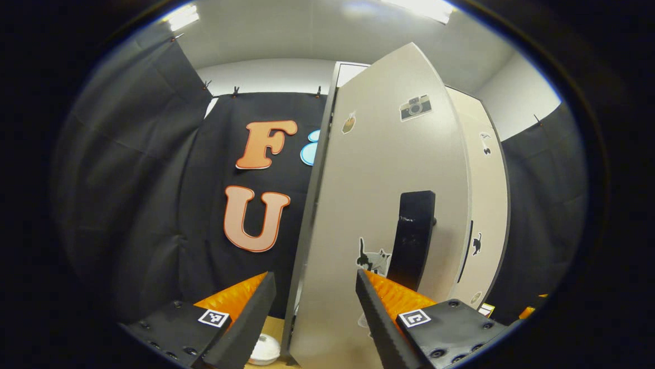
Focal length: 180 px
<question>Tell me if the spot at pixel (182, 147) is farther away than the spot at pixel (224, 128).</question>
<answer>no</answer>
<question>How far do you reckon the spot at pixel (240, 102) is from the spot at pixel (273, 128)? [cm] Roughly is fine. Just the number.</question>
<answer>37</answer>
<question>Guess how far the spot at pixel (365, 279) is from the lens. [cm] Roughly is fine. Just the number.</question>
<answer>12</answer>
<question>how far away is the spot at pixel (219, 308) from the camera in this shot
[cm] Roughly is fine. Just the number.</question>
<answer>7</answer>
